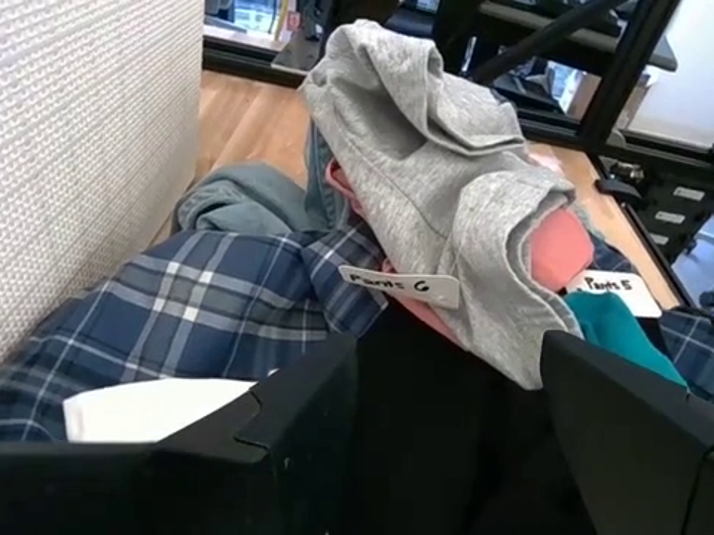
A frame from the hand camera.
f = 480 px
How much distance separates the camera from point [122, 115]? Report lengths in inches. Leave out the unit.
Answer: 11.0
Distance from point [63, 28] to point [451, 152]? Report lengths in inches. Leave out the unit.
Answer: 7.0
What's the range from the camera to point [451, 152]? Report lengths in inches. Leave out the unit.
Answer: 9.7
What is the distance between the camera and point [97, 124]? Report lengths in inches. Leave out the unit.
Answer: 10.0
